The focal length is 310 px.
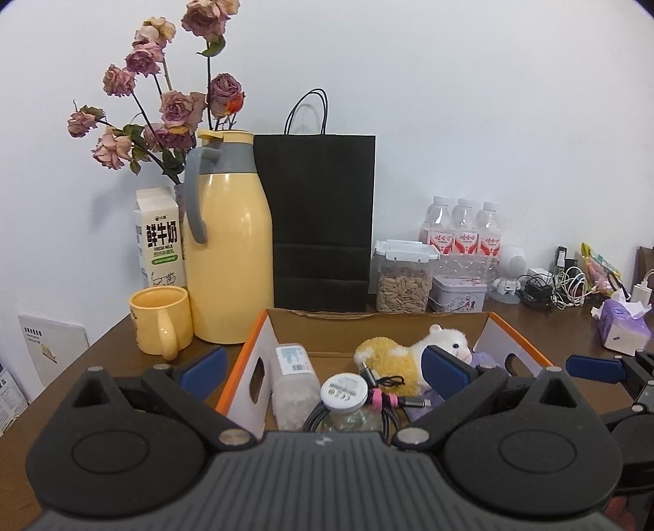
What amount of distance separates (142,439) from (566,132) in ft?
3.16

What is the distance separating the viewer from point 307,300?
564 mm

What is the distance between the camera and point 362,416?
0.24m

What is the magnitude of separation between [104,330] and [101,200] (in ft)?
1.22

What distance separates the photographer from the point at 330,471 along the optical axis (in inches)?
1.94

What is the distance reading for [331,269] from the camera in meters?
0.55

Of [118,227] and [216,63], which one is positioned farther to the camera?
[118,227]

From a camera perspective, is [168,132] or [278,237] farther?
[278,237]

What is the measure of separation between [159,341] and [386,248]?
0.41m

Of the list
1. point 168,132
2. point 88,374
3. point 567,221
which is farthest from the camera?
point 567,221

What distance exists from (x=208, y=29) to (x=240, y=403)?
45.0cm

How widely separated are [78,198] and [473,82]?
3.402 ft

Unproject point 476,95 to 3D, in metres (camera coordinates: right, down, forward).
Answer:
(0.351, -0.410, 0.552)

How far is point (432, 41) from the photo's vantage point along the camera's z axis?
51.5 centimetres

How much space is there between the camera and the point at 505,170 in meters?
0.60

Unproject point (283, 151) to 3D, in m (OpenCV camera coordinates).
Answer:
(-0.072, -0.214, 0.505)

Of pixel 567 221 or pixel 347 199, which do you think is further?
pixel 567 221

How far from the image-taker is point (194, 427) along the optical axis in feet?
0.20

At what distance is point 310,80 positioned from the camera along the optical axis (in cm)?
54.9

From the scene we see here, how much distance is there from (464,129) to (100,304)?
3.382 ft

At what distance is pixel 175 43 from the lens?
0.50 m

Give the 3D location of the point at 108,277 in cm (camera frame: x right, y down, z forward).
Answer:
(-57.2, 1.1, 66.2)

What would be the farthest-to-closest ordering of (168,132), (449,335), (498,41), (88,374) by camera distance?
(498,41), (168,132), (449,335), (88,374)
